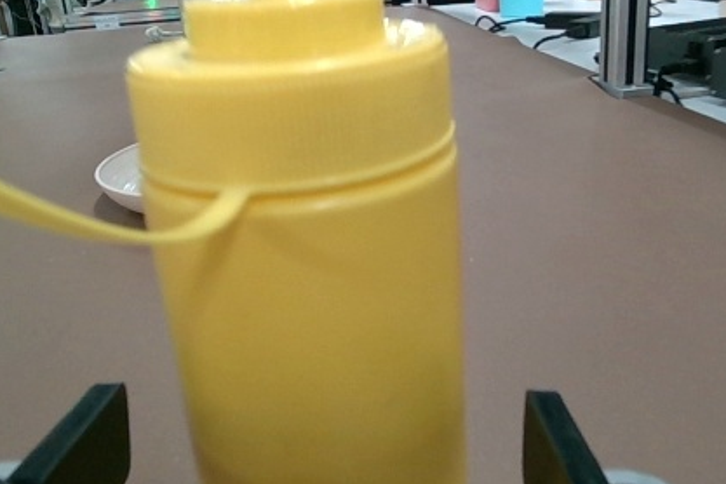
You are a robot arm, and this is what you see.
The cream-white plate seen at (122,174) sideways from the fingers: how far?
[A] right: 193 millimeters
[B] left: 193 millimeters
[B]
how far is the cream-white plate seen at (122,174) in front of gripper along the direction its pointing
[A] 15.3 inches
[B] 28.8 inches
[A]
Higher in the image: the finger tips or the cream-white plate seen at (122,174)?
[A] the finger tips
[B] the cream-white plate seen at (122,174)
[B]
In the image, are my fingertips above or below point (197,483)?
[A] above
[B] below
[A]
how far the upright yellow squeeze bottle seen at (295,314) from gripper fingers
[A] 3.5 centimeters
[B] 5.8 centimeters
[B]
